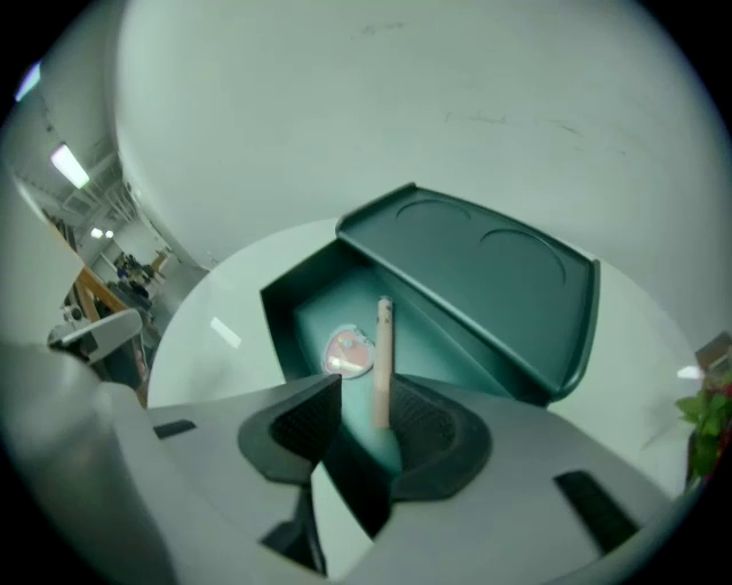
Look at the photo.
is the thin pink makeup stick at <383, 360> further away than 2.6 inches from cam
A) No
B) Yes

B) Yes

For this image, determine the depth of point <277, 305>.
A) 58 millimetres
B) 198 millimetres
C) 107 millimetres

B) 198 millimetres

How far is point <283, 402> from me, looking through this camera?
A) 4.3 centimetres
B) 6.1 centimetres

B) 6.1 centimetres

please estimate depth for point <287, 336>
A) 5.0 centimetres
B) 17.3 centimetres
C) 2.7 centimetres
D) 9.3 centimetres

B) 17.3 centimetres

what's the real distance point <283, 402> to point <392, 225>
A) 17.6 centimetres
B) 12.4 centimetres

A) 17.6 centimetres

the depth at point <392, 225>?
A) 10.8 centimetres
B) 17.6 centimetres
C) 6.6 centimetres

B) 17.6 centimetres

